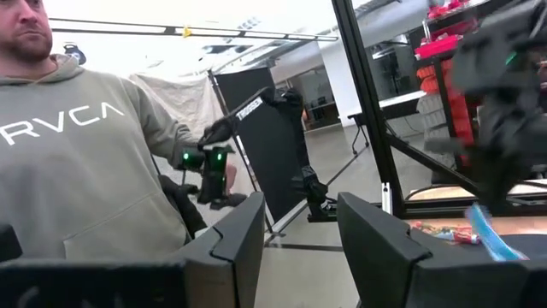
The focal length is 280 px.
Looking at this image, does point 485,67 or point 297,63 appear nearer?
point 485,67

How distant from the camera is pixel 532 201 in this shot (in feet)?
1.942

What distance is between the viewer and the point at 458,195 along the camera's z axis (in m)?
0.713

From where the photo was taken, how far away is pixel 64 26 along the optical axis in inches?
86.76

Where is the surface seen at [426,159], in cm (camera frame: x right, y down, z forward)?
(36.0, 0.9, 64.9)

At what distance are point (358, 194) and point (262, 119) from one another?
1364 millimetres

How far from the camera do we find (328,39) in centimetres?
516.0

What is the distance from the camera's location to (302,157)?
85.9cm

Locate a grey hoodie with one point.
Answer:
[77,162]

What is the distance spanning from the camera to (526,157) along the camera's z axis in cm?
33.2

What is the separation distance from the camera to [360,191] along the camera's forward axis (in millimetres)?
3163

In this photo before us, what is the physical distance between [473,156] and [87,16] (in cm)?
291.6

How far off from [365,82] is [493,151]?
356 millimetres

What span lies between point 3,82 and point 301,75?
17.005ft

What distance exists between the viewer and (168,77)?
227.8cm

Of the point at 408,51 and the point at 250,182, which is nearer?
the point at 250,182

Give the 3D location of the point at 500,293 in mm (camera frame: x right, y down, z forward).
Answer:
(32, 20, 39)

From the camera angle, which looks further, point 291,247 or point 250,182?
point 250,182
